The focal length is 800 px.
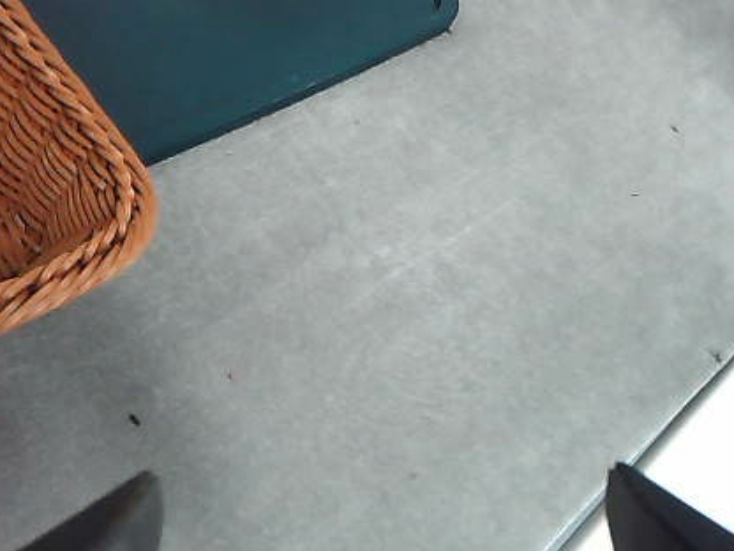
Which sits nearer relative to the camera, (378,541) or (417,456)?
(378,541)

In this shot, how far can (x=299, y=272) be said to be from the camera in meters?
0.378

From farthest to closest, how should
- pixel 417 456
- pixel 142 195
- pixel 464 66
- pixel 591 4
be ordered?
1. pixel 591 4
2. pixel 464 66
3. pixel 417 456
4. pixel 142 195

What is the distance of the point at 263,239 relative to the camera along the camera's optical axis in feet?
1.244

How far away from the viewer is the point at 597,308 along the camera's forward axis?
17.15 inches

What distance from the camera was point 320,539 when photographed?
32.8 cm

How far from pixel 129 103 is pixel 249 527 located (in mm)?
202

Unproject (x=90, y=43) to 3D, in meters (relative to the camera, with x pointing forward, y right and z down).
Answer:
(0.388, -0.131, -0.110)

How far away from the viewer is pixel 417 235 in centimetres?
41.3

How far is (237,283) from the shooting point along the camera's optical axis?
0.364 meters

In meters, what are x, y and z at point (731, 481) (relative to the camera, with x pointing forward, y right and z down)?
(0.418, 0.193, 0.109)

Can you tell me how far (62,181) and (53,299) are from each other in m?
0.062

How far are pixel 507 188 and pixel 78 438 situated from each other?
261mm

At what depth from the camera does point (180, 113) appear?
388 millimetres

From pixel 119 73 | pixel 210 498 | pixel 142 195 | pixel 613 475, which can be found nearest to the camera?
pixel 613 475

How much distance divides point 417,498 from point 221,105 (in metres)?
0.211

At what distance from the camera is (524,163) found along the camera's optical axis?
1.521ft

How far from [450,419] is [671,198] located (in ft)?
0.743

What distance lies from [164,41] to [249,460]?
212 millimetres

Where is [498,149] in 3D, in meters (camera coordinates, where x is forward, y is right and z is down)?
(0.461, 0.076, -0.073)

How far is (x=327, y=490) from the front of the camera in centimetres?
33.8

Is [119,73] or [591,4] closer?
[119,73]
